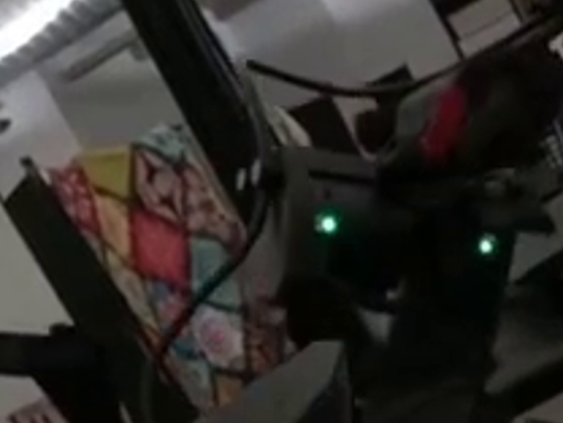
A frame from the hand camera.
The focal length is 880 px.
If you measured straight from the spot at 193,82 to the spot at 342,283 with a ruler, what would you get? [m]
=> 0.283 m
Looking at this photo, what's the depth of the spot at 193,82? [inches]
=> 25.9 in
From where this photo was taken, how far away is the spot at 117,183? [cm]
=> 382.4 cm
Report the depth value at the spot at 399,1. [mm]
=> 5124 mm
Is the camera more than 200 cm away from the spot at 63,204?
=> yes
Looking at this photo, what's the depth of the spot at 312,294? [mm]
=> 420 mm
